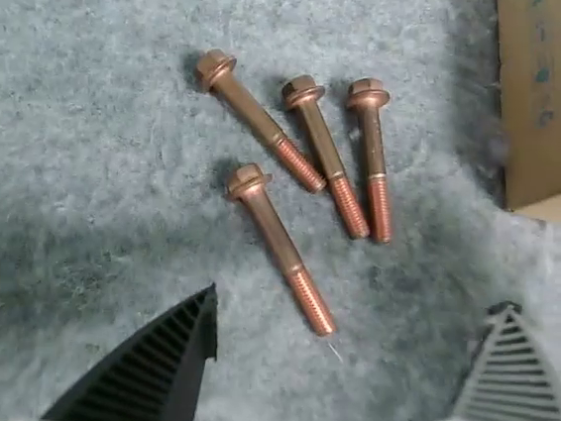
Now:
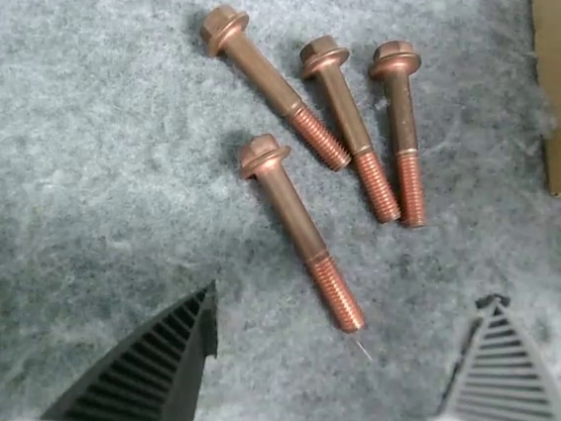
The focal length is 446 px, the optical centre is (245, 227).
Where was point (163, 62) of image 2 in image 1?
[161, 99]
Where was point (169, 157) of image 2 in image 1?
[166, 182]
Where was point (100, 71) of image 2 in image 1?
[107, 107]
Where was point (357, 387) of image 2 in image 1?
[329, 384]
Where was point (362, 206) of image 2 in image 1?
[336, 224]
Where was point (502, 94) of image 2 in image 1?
[466, 123]
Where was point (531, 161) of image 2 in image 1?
[491, 183]
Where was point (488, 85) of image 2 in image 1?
[453, 115]
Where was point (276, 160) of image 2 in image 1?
[259, 186]
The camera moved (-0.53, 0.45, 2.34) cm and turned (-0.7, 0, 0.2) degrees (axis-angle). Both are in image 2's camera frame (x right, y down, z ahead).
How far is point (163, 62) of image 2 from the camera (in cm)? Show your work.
In image 1: (161, 99)
Lens distortion: small
With the camera's turn undone = (161, 99) rotated by (0.7, 0, -0.2) degrees = (160, 93)
Disparity in y = 93 - 62 = 31 px
Pixels from centre = 93 - 227 = -134 px
Depth = (focal length · move down - pixels from centre · move ahead) / disparity = (446 · 0.45 - (-134) · 2.34) / 31 = (200.7 - (-313.56)) / 31 = 514.26 / 31 = 16.6 cm
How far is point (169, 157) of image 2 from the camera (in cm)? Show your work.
In image 1: (166, 182)
Lens distortion: small
With the camera's turn undone = (166, 182) rotated by (0.7, 0, -0.2) degrees = (166, 177)
Disparity in y = 177 - 157 = 20 px
Pixels from centre = 177 - 227 = -50 px
Depth = (focal length · move down - pixels from centre · move ahead) / disparity = (446 · 0.45 - (-50) · 2.34) / 20 = (200.7 - (-117)) / 20 = 317.7 / 20 = 15.9 cm
